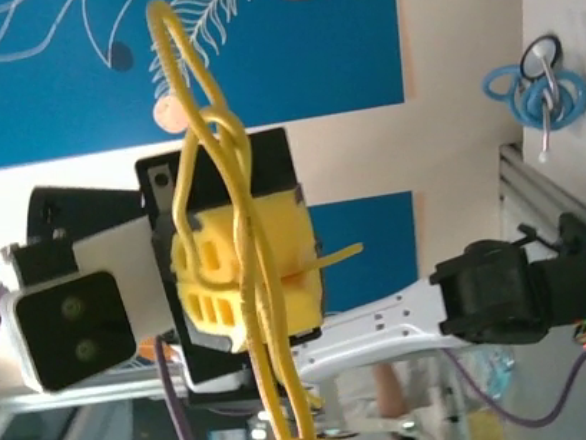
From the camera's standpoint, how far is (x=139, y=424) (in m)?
1.028

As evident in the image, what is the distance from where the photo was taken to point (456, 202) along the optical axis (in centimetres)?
79.7

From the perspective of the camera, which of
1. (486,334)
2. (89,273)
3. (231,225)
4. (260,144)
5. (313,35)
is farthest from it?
(313,35)

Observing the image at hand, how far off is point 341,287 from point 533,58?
1.378 feet

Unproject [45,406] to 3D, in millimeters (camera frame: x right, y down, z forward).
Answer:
(-416, 312, 926)

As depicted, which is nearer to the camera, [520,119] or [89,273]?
[89,273]

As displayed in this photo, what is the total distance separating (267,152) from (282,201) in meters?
0.060

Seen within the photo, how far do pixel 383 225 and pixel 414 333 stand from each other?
33.1 centimetres

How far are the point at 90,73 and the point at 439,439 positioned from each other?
3.758 ft

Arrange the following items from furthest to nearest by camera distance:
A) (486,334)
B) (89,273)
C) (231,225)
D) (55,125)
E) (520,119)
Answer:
(55,125) > (520,119) > (486,334) > (89,273) > (231,225)

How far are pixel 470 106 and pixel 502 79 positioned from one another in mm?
65

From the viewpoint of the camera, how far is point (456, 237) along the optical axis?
81.7cm

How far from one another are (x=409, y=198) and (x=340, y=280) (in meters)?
0.160

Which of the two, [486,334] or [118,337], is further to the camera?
[486,334]

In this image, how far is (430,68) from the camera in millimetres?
729

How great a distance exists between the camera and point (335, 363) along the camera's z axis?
0.543 metres

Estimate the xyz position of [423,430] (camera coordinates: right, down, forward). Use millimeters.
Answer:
(332, 535, 1384)

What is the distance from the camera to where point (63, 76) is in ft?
2.438

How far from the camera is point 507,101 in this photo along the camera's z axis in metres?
0.663

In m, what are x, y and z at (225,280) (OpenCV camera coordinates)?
(-0.022, 0.020, 0.187)

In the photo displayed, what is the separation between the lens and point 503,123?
0.754 meters

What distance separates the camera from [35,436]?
378.4 cm

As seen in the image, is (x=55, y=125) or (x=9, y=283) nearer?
(x=9, y=283)
